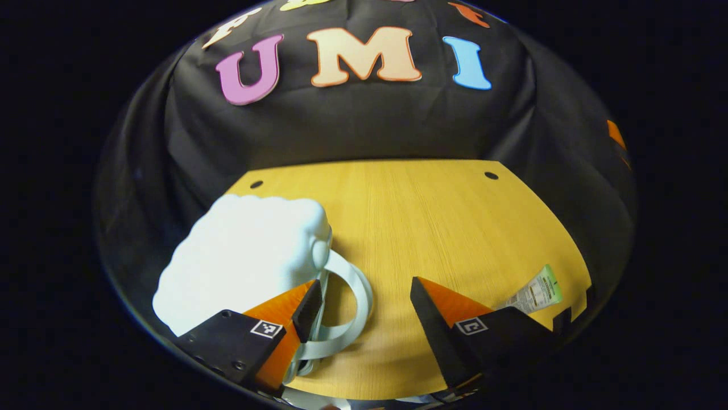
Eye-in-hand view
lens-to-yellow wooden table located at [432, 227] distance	34.8 centimetres.
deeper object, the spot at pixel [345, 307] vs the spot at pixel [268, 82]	The spot at pixel [268, 82].
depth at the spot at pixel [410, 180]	50.4 centimetres.
